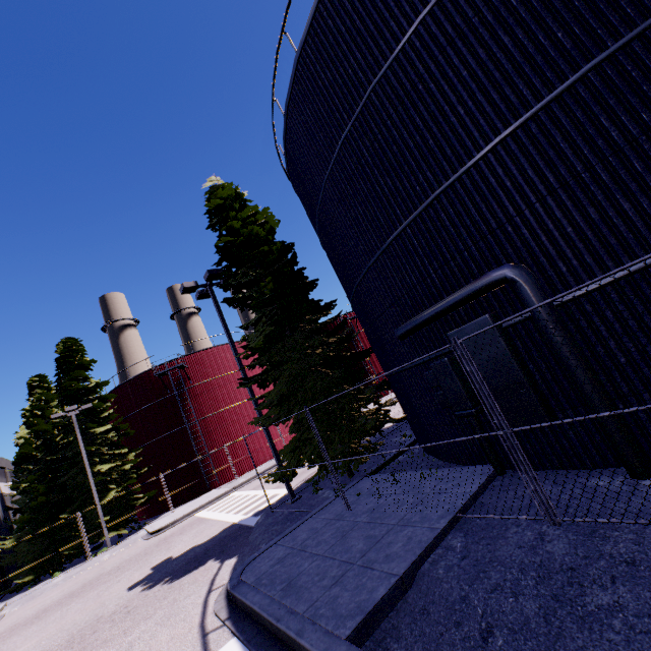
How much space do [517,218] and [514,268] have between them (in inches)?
39.0

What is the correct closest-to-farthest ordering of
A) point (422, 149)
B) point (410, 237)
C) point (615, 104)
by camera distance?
point (615, 104)
point (422, 149)
point (410, 237)

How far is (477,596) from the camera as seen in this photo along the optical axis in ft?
14.4

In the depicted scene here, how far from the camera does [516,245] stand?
240 inches

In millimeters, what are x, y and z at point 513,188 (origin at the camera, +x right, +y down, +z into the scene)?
(3435, -2504, 5957)

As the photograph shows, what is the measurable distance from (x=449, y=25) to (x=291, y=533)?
12416 millimetres

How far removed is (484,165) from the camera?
6223mm

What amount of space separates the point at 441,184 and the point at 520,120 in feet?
5.35

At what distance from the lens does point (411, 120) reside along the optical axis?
7.09 metres

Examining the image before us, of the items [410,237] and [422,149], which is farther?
[410,237]

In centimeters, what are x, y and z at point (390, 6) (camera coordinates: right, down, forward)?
(138, -682, 696)

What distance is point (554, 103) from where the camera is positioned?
5.41m

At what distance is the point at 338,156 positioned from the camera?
916 cm

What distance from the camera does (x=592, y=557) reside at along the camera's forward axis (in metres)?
4.14

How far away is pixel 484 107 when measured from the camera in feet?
19.9

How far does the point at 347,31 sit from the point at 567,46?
495 centimetres

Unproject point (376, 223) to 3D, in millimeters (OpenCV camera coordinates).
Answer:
(1360, -2706, 8617)

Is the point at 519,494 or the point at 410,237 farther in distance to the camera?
the point at 410,237

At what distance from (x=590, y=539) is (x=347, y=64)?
34.3 ft

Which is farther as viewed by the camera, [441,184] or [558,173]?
[441,184]

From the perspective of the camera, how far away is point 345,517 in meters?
8.53

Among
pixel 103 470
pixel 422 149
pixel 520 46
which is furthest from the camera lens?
pixel 103 470

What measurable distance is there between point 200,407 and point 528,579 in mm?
29576
